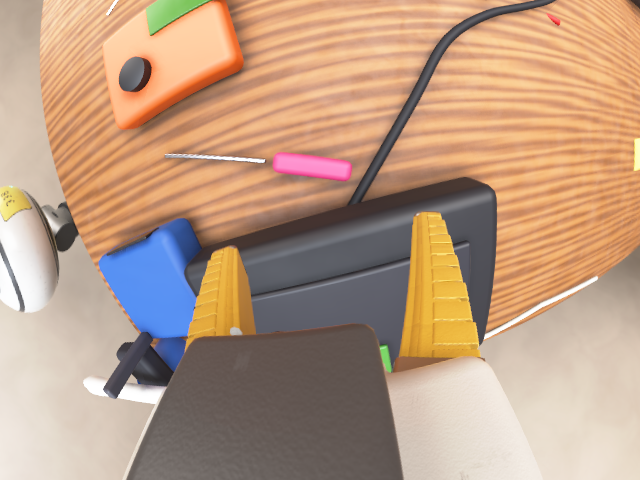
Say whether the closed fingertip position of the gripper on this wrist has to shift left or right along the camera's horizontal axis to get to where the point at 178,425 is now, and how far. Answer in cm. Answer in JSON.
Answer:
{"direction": "left", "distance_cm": 2.1}

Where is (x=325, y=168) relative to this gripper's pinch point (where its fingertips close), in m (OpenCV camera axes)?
(0.003, -0.100, 0.152)

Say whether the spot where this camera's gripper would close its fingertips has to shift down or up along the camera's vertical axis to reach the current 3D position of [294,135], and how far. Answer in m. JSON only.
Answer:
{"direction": "up", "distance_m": 0.150}

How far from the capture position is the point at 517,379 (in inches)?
33.05

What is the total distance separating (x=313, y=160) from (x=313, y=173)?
0.058 ft

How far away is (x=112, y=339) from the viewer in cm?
108.2

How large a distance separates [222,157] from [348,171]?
0.179 meters

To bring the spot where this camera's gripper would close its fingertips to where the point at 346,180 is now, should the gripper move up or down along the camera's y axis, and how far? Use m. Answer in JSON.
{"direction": "up", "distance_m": 0.086}

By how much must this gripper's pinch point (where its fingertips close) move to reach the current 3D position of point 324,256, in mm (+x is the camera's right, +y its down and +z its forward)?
(1, 15, 127)

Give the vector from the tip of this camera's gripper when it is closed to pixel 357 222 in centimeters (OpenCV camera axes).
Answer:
(4.0, -2.5, 11.7)

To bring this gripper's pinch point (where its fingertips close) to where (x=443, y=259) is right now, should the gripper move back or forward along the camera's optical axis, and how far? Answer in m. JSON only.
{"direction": "back", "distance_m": 0.072}

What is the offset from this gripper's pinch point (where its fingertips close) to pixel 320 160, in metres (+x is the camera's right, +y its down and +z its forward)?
(-0.003, -0.111, 0.149)

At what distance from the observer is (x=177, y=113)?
0.303 m

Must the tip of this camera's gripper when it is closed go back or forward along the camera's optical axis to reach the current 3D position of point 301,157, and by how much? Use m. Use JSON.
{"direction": "forward", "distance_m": 0.149}

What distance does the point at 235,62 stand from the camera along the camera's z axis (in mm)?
244

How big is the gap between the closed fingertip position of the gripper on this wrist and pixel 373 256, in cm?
14.0

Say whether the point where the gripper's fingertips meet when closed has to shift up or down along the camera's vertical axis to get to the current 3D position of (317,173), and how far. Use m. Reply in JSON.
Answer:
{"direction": "up", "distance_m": 0.094}

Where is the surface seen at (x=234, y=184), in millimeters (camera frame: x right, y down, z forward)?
(-129, -83, 351)

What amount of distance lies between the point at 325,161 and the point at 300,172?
0.037 meters

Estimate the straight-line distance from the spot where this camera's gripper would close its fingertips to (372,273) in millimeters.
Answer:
140
